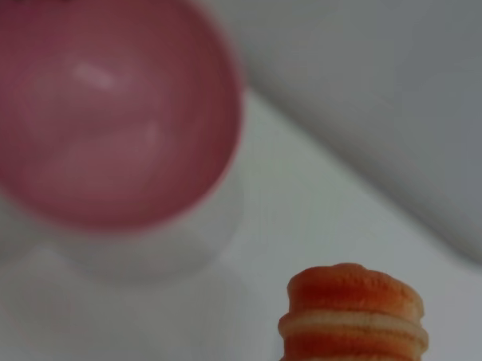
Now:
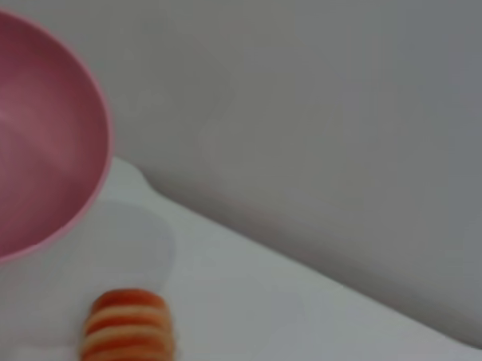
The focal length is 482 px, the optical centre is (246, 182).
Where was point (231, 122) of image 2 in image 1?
[287, 12]
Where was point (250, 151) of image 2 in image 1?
[298, 45]
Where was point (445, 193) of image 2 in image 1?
[475, 123]
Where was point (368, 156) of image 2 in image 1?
[412, 73]
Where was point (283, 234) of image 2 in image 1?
[308, 135]
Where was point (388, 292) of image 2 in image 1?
[391, 207]
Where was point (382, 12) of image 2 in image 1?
out of view
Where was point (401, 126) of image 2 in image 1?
[454, 49]
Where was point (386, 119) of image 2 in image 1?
[442, 39]
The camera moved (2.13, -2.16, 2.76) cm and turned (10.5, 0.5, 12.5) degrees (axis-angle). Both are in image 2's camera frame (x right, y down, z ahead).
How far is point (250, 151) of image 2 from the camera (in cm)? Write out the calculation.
Match in image 1: (298, 45)
Lens distortion: small
Without the rotation = (298, 45) rotated by (-10.5, -0.5, -12.5) degrees = (272, 129)
Shift in x = 272 - 250 = 22 px
Pixels from centre = 272 - 246 = 26 px
Depth = (focal length * move right - pixels from centre * move ahead) / shift = (482 * 2.13 - 26 * 2.76) / 22 = (1026.66 - 71.76) / 22 = 954.9 / 22 = 43.4 cm
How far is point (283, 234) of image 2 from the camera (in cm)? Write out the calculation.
Match in image 1: (308, 135)
Lens distortion: small
Without the rotation = (308, 135) rotated by (-10.5, -0.5, -12.5) degrees = (302, 211)
Shift in y = 211 - 234 = -23 px
Pixels from centre = 211 - 182 = 29 px
Depth = (focal length * move down - pixels from centre * move ahead) / shift = (482 * (-2.16) - 29 * 2.76) / (-23) = (-1041.12 - 80.04) / (-23) = -1121.16 / (-23) = 48.7 cm
